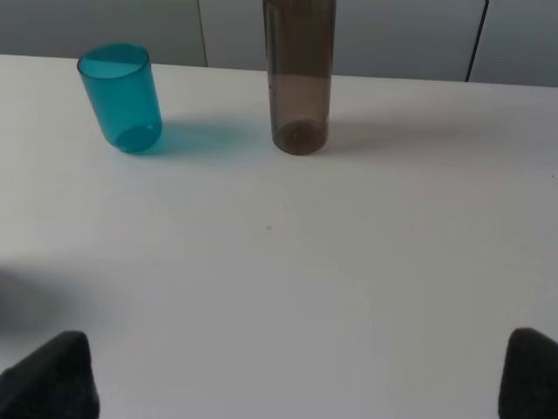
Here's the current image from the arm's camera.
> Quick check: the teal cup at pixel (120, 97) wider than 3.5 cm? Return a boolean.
True
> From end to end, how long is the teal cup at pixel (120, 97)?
11.3 cm
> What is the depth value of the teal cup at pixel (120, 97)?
52.0 cm
